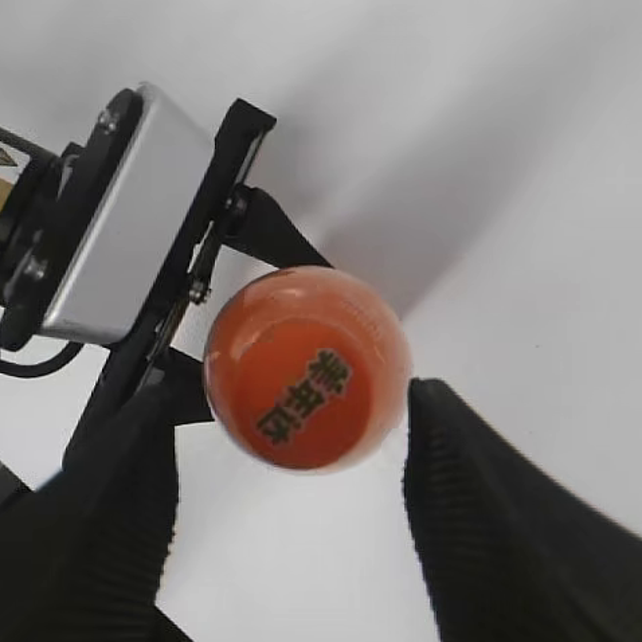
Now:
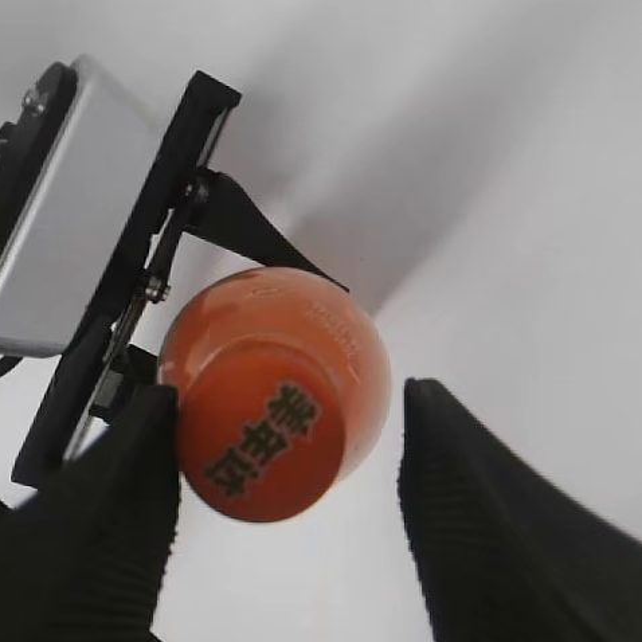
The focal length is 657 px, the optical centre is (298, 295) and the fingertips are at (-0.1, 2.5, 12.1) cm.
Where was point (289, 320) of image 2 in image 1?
[322, 304]
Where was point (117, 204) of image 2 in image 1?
[174, 209]
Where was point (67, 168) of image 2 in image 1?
[134, 177]
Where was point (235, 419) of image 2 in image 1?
[280, 381]
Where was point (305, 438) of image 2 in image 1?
[339, 395]
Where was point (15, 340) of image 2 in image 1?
[85, 325]
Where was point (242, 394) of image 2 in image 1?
[285, 361]
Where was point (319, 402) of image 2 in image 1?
[351, 366]
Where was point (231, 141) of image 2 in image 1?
[266, 162]
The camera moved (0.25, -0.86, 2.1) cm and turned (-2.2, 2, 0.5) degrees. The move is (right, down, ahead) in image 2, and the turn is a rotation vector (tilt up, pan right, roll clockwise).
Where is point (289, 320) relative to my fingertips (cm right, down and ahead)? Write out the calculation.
Match in image 1: (322, 304)
Lens distortion: small
Corrected for the turn = (322, 304) rotated by (2.2, -2, -0.5) degrees = (299, 279)
Disparity in y = 279 − 320 = -41 px
Pixels from centre = 279 − 295 = -16 px
Depth = (focal length × move down − pixels from centre × move ahead) / disparity = (657 × (-0.86) − (-16) × 2.1) / (-41) = (-565.02 − (-33.6)) / (-41) = -531.42 / (-41) = 13.0 cm
Right of the camera = (x − centre x) × depth / focal length = (289 − 298) × 13.0 / 657 = -0.2 cm
Down from the camera = (y − centre y) × depth / focal length = (320 − 295) × 13.0 / 657 = 0.5 cm
Offset = (right, down, depth) − fingertips = (-0.2, 0.5, 13.0) − (-0.1, 2.5, 12.1) = (-0.1, -2.0, 0.9) cm
Is that point where the fingertips would close? no
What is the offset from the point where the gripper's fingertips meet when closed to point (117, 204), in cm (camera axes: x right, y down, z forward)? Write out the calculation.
Match in image 1: (174, 209)
Lens distortion: small
Corrected for the turn = (174, 209) rotated by (2.2, -2, -0.5) degrees = (148, 184)
Disparity in x = 148 − 117 = 31 px
Pixels from centre = 148 − 298 = -150 px
Depth = (focal length × move right − pixels from centre × move ahead) / disparity = (657 × 0.25 − (-150) × 2.1) / 31 = (164.25 − (-315)) / 31 = 479.25 / 31 = 15.5 cm
Right of the camera = (x − centre x) × depth / focal length = (117 − 298) × 15.5 / 657 = -4.3 cm
Down from the camera = (y − centre y) × depth / focal length = (204 − 295) × 15.5 / 657 = -2.1 cm
Offset = (right, down, depth) − fingertips = (-4.3, -2.1, 15.5) − (-0.1, 2.5, 12.1) = (-4.2, -4.6, 3.4) cm
Is that point where the fingertips would close? no
